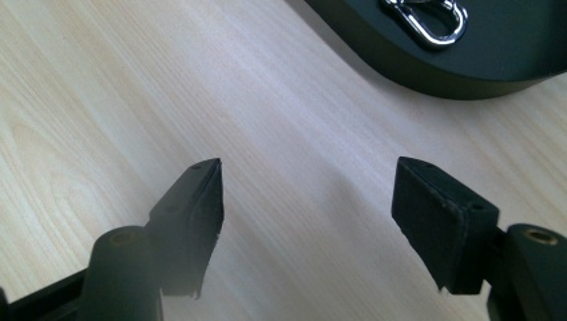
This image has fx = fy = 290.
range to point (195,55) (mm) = 159
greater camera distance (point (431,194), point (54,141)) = point (54,141)
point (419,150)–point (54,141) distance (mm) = 195
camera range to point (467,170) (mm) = 147
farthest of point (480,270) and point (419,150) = point (419,150)
